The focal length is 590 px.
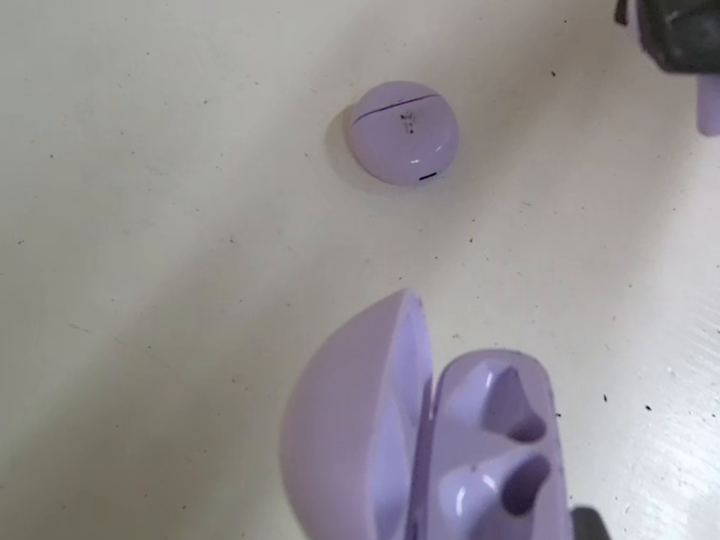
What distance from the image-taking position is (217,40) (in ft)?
1.00

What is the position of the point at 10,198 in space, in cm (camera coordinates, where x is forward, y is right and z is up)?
(26.6, -13.1, 2.8)

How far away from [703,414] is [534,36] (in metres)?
0.21

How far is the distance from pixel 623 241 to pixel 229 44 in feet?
0.70

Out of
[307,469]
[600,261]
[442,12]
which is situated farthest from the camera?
[442,12]

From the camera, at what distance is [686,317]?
0.25m

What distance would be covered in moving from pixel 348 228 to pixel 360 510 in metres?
0.19

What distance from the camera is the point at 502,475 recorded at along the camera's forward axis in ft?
0.29

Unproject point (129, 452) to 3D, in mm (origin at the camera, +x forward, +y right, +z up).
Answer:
(227, -72, -56)

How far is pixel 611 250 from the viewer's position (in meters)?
0.26

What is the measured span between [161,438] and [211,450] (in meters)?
0.02

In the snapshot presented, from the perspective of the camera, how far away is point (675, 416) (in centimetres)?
22.9

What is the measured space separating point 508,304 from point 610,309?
0.156ft

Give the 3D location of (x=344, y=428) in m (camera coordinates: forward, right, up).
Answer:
(0.081, -0.001, -0.019)

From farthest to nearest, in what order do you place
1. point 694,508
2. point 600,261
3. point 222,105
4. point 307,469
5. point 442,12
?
point 442,12, point 222,105, point 600,261, point 694,508, point 307,469

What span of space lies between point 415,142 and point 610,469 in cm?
15.0

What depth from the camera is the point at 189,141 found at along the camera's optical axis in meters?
0.28

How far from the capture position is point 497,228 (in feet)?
0.86

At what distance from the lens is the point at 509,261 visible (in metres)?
0.26

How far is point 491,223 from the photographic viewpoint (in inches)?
10.40

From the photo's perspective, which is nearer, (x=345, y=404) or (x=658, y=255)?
(x=345, y=404)

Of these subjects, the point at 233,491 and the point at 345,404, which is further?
the point at 233,491
